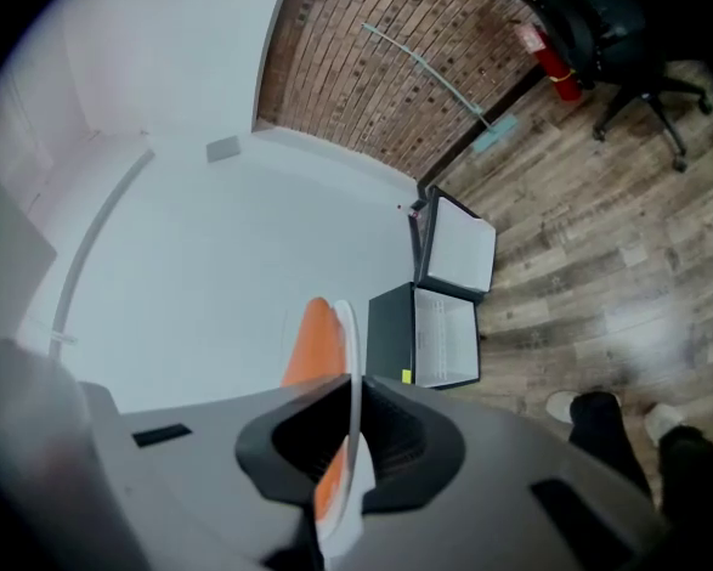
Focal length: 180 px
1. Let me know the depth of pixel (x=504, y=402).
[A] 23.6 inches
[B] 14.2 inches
[A]
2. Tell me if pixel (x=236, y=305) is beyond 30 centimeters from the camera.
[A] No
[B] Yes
[B]
